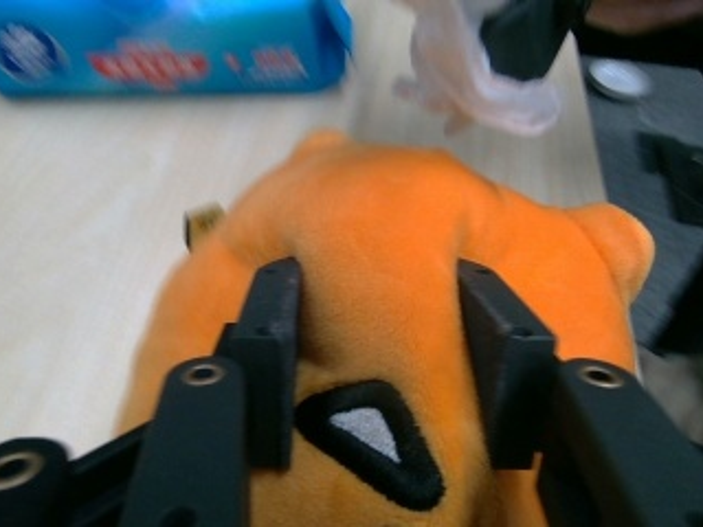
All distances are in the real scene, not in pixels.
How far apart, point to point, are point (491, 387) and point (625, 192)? 132.1 cm
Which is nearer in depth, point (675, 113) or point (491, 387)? Point (491, 387)
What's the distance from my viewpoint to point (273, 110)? 27.1 cm
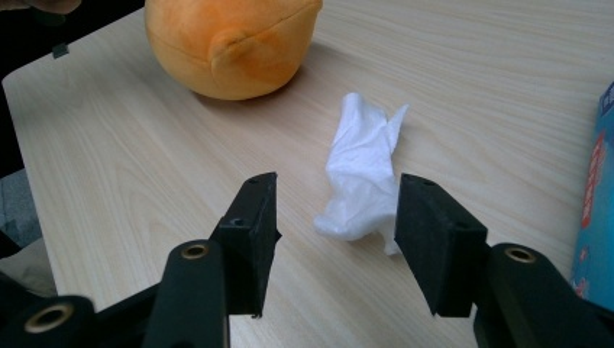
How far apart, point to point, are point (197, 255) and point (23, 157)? 35.5 cm
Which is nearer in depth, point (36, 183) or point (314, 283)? Point (314, 283)
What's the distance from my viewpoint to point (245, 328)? 16.3 cm
